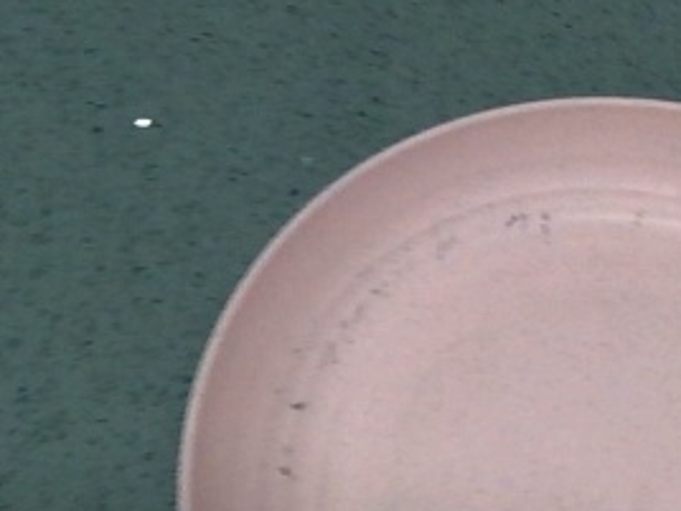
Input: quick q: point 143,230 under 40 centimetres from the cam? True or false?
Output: true
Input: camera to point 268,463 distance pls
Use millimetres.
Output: Maybe 235 millimetres.
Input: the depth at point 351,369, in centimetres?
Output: It's about 25.9 centimetres away.
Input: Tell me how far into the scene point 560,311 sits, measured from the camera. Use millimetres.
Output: About 278 millimetres.
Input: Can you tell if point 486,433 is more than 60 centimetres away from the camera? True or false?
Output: false
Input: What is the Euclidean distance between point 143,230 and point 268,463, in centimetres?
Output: Around 9.6 centimetres.
